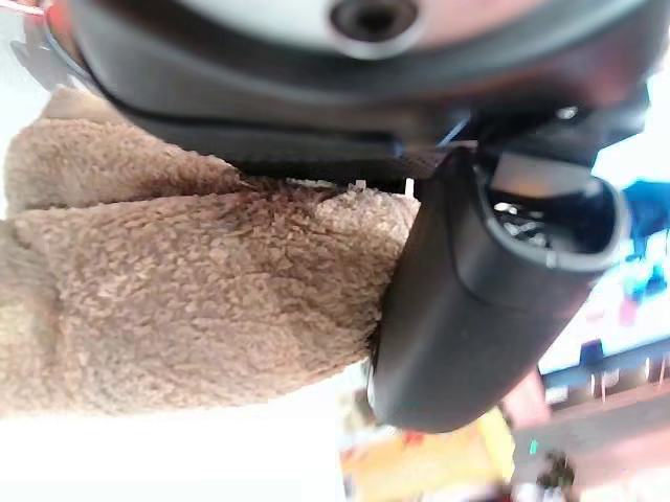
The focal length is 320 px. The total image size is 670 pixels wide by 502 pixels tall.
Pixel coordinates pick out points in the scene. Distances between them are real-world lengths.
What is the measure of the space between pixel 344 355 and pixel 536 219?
0.06m

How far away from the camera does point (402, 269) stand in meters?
0.08

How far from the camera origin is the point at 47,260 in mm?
83

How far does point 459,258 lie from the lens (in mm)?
68

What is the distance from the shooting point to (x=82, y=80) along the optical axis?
80.7 cm

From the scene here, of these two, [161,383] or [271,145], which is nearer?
[271,145]

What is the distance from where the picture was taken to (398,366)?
0.09 meters

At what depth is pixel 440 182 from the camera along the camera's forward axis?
71 millimetres

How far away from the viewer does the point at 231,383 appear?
0.09 metres

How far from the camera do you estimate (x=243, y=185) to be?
0.250ft

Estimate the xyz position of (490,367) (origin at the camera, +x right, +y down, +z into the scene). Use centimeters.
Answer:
(3.5, 2.6, 8.0)

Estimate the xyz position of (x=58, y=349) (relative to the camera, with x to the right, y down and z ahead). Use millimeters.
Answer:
(-78, 23, 85)

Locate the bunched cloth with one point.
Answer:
(187, 302)

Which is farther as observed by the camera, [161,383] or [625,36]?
[161,383]

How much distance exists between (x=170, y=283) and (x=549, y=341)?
96 mm

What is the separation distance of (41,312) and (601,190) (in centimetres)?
13.9

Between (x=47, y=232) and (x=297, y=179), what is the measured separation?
0.219 ft
